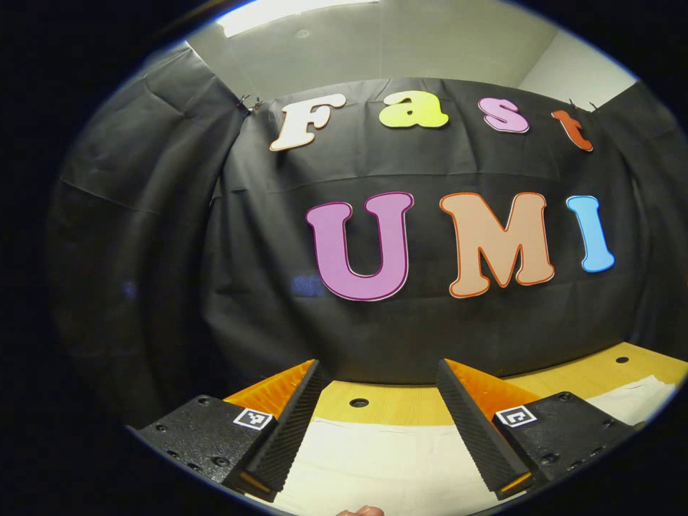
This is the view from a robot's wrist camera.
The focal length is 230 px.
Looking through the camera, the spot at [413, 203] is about 56.1 centimeters away.
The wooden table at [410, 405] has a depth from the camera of 46.4 centimeters.
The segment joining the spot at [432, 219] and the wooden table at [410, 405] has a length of 56.1 centimeters.
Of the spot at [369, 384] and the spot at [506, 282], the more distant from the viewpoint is the spot at [369, 384].
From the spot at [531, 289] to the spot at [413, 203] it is 41.9 centimeters.
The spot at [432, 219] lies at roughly 54.4 centimeters from the camera.
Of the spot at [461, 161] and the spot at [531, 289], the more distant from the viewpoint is the spot at [461, 161].
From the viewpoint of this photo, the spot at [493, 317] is 48.6 centimeters away.
